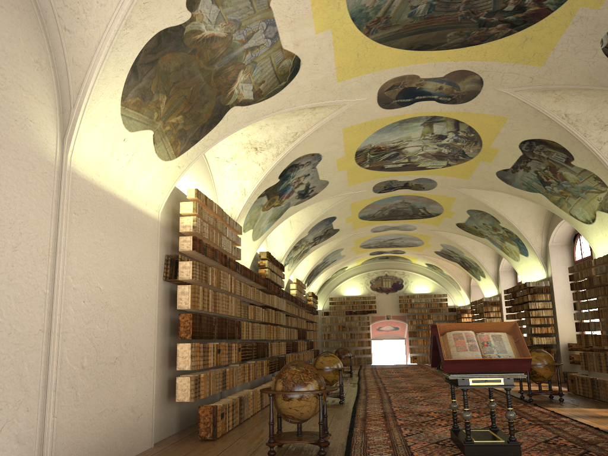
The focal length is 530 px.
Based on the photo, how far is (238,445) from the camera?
915cm

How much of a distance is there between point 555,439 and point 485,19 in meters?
7.50

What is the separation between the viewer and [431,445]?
862 centimetres

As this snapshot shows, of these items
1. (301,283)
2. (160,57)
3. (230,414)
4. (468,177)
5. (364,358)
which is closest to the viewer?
(160,57)

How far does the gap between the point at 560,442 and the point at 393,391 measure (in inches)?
363

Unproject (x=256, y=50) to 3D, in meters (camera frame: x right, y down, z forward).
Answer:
(-0.81, -3.22, 9.03)

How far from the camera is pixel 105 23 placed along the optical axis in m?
6.57

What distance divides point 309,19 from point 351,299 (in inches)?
1205

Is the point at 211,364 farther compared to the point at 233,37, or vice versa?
the point at 211,364

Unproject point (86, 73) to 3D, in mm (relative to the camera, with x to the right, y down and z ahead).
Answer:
(-2787, -2121, 6760)

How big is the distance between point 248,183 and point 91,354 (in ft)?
25.2

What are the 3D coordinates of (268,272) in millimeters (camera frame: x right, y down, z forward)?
(-1215, 1160, 18110)

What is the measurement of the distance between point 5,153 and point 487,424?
9.58m

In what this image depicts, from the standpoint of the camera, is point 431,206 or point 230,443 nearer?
point 230,443

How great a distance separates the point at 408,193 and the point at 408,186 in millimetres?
927

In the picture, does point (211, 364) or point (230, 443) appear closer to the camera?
point (230, 443)

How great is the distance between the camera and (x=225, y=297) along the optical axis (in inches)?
485

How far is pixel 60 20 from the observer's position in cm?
662

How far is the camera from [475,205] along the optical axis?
21.0 m

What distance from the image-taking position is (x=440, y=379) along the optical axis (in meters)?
22.4

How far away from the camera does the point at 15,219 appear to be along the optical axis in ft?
19.4

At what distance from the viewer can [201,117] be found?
31.5 ft

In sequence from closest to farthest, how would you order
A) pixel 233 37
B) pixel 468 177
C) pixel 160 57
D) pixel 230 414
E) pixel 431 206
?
1. pixel 160 57
2. pixel 233 37
3. pixel 230 414
4. pixel 468 177
5. pixel 431 206
